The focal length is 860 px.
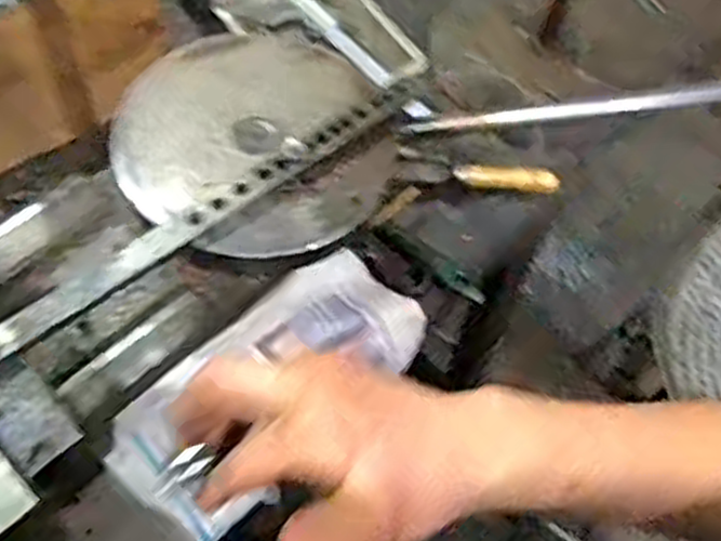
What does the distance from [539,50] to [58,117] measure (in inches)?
56.08

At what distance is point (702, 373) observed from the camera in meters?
0.73

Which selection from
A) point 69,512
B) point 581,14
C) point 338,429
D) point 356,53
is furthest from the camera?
point 581,14

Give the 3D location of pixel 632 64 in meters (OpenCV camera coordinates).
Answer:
(0.622, -0.470, 1.977)

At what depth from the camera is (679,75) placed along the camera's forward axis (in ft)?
6.65

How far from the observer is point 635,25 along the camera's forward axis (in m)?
1.94

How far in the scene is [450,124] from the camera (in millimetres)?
624

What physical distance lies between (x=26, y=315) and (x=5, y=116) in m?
0.24

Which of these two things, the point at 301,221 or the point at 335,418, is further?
the point at 301,221

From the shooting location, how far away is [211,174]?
57.1cm

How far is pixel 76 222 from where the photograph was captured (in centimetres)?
59.4

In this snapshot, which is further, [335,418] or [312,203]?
[312,203]

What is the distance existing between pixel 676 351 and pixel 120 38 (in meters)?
0.53

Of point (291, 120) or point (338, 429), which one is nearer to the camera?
point (338, 429)

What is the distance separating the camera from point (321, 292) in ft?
2.20

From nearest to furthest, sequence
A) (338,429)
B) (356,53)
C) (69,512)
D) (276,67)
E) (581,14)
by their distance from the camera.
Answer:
1. (338,429)
2. (69,512)
3. (276,67)
4. (356,53)
5. (581,14)

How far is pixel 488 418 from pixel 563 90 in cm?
170.0

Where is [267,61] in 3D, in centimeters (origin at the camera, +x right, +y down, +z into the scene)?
(-6.7, -15.1, 62.2)

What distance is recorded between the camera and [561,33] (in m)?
1.92

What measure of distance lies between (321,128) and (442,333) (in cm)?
43.7

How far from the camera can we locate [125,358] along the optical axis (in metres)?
0.54

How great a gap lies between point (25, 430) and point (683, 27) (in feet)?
6.05

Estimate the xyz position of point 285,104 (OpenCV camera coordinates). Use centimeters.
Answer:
(-5.2, -11.5, 59.9)
